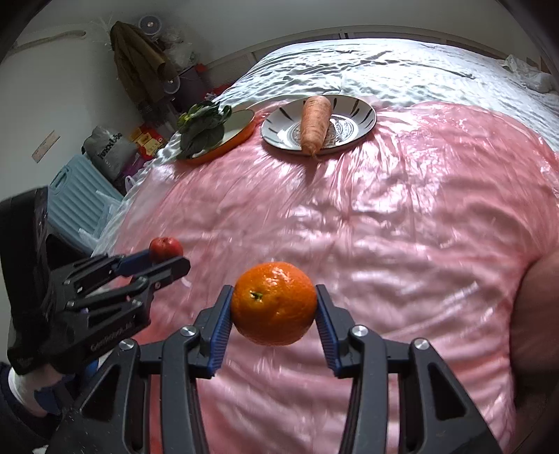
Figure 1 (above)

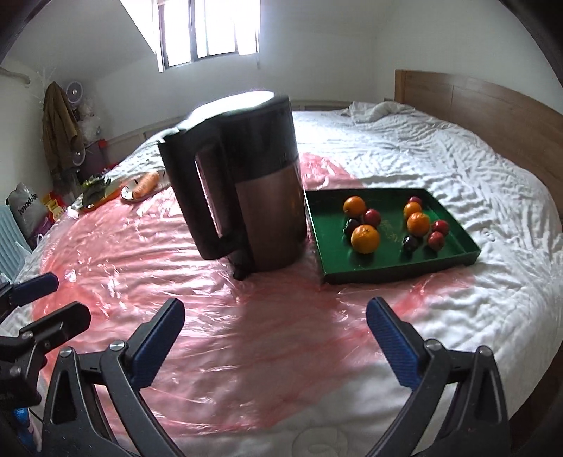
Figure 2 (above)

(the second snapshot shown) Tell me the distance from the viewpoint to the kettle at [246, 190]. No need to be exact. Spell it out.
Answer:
Two hundred thirty-five millimetres.
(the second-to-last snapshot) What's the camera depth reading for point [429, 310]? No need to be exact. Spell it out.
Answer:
One hundred twenty-six millimetres.
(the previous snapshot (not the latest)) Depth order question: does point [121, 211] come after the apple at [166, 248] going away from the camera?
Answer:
Yes.
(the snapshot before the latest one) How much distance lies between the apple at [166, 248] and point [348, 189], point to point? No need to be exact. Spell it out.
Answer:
One hundred eighty-seven millimetres.
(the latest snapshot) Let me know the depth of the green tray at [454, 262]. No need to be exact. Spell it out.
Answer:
Two hundred fifty-one millimetres.
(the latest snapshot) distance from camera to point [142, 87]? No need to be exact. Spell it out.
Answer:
One thousand four hundred twenty-three millimetres.
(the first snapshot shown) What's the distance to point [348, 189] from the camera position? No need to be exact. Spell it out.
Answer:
Two hundred fifteen millimetres.
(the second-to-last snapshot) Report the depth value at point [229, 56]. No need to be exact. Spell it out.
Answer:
One thousand four hundred eight millimetres.
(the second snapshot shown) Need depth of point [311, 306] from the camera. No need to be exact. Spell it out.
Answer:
Two hundred thirty-nine millimetres.
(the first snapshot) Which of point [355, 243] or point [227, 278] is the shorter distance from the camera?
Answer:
Point [355, 243].
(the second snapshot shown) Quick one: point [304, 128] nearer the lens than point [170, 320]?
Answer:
No.
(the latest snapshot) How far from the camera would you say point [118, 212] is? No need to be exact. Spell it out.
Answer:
Four hundred fifty-nine millimetres.
